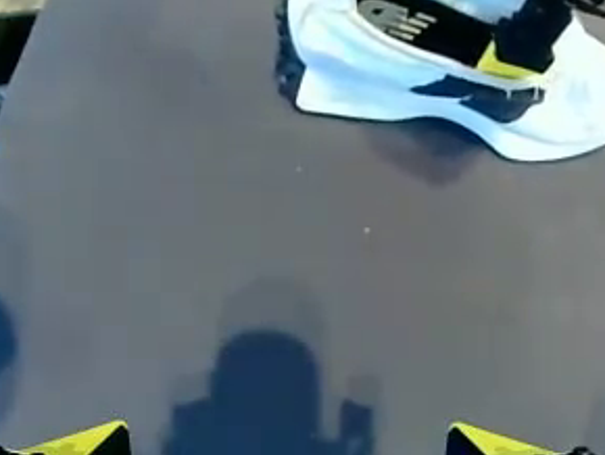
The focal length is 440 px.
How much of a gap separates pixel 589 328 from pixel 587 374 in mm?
35

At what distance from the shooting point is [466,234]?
11.38 inches

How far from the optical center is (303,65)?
312 mm

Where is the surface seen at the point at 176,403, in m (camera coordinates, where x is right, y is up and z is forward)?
(-0.081, -0.112, 0.258)

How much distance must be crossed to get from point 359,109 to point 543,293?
0.18m

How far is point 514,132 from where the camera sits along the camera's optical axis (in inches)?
11.05

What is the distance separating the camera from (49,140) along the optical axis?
29.5 cm

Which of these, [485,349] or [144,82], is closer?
[485,349]

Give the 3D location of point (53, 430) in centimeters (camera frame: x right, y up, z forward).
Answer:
(-17.6, -13.9, 24.8)

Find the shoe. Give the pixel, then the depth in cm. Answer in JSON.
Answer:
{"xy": [462, 69], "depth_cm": 23.4}

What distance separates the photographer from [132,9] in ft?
1.06

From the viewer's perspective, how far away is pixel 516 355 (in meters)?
0.27

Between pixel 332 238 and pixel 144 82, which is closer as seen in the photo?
pixel 332 238

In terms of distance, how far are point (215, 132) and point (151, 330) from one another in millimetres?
142

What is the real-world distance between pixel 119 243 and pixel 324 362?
157 mm

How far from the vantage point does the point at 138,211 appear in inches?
11.21

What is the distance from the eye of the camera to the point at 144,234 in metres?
0.28

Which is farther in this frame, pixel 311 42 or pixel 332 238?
pixel 332 238
